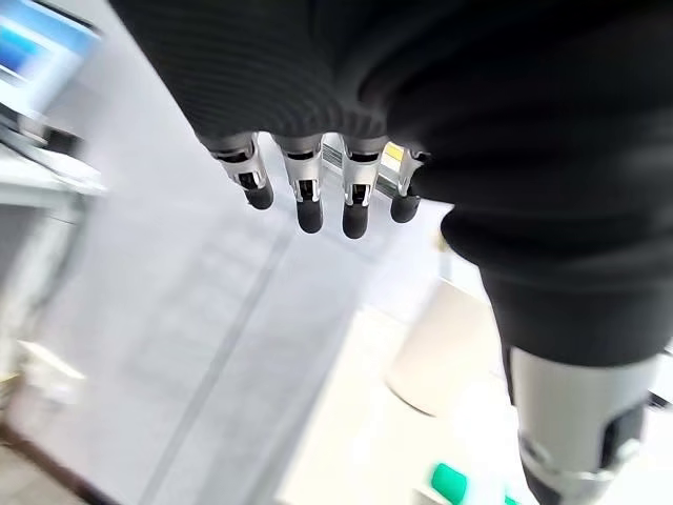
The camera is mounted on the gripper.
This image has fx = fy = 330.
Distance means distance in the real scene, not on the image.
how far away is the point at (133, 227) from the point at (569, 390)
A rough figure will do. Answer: They're about 0.78 m apart.
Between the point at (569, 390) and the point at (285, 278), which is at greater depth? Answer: My answer is the point at (285, 278).
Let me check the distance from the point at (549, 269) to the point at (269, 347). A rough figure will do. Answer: Best guess: 0.65 m.
